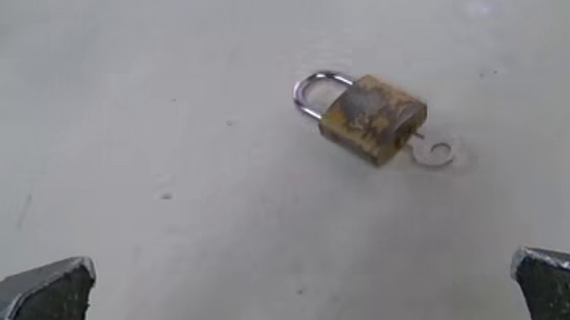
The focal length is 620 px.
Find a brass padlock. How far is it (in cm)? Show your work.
Pixel: (372, 118)
Edge pixels: (336, 144), (375, 77)
Size in pixels = √((375 − 336)² + (144 − 77)²) = 78 px
True size ≈ 2.1 cm
Depth = focal length × true size ÷ size in pixels = 620 × 2.1 ÷ 78 = 16.7 cm
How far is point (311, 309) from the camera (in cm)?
14.0
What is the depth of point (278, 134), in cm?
17.1
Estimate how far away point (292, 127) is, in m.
0.17
